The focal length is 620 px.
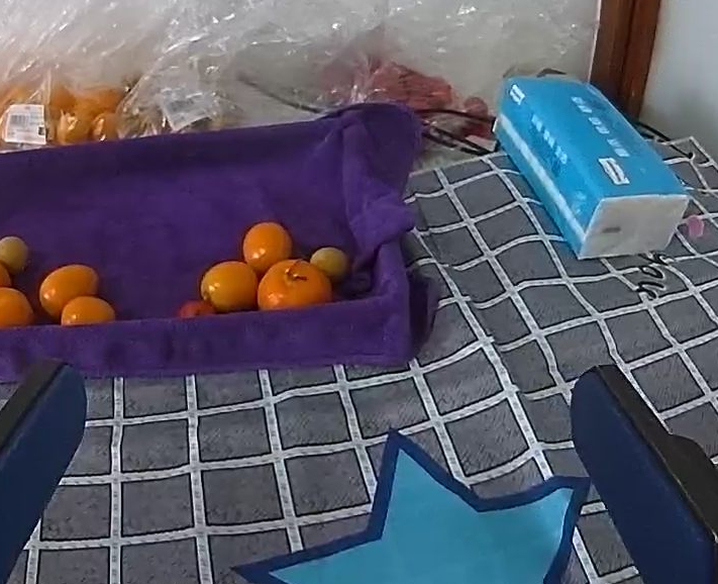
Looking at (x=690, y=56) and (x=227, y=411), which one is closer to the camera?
(x=227, y=411)

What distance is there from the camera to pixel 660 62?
0.617 metres

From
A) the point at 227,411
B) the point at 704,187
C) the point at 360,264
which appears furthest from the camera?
the point at 704,187

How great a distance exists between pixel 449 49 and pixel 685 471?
0.541 meters

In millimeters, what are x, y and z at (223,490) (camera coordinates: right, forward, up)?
(-65, 294, -100)

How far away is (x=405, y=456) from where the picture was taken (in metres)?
0.310

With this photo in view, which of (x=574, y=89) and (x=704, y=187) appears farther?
(x=704, y=187)

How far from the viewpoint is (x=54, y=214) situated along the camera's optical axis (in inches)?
17.45

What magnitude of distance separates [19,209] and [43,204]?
21 mm

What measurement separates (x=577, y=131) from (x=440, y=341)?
18.4 cm

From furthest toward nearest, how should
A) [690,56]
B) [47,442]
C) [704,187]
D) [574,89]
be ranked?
[690,56], [704,187], [574,89], [47,442]

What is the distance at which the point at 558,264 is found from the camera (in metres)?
0.401

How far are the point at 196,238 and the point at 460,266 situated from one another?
7.22 inches

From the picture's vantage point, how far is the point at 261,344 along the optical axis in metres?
0.341

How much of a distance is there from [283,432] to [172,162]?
258 millimetres

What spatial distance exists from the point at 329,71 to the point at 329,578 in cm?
39.0

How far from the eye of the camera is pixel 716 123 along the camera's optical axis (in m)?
0.550

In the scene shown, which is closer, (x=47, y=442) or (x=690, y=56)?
(x=47, y=442)

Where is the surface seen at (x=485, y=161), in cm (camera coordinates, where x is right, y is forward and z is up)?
(10.2, 48.4, 10.3)

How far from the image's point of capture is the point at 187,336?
13.06 inches

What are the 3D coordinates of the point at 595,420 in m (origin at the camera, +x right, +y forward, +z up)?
(0.042, 0.105, -0.024)

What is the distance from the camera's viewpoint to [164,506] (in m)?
0.284

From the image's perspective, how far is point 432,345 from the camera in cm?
36.2
